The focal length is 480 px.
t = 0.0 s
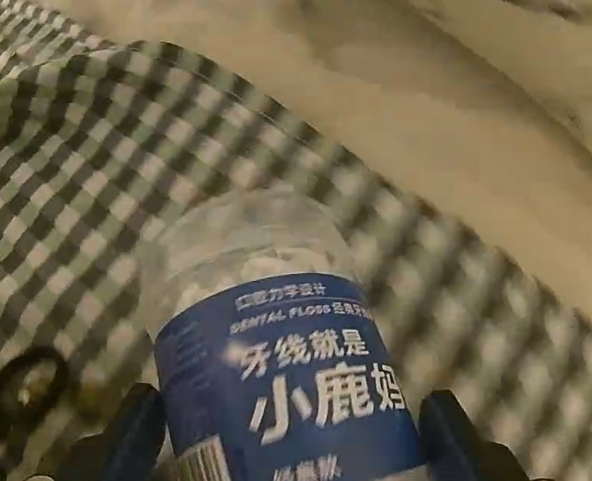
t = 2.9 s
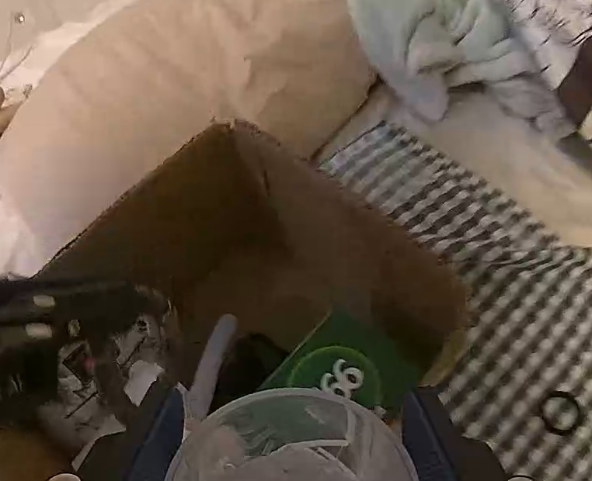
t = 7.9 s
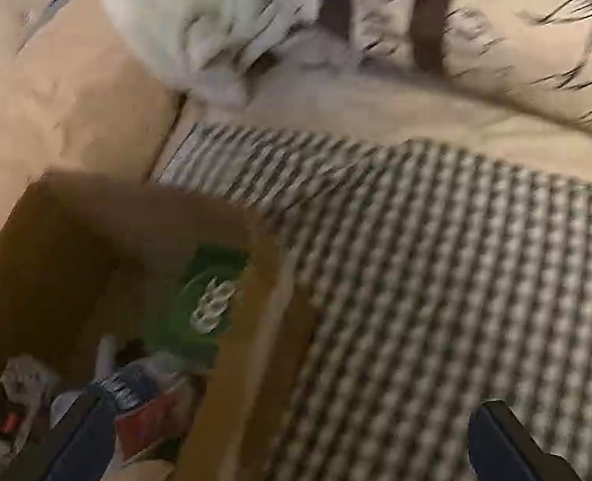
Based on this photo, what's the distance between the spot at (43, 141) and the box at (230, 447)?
42.7 centimetres

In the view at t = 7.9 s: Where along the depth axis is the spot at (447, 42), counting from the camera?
39.2 centimetres

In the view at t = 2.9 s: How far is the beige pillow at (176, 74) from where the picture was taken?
46.7 centimetres

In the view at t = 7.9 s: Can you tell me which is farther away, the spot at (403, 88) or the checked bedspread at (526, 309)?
the spot at (403, 88)

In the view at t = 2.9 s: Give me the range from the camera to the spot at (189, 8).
52.0 centimetres

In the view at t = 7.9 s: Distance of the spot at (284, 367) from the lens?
33.8 centimetres

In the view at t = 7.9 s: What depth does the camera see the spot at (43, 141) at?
49.2 centimetres

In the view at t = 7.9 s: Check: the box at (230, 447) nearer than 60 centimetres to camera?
yes

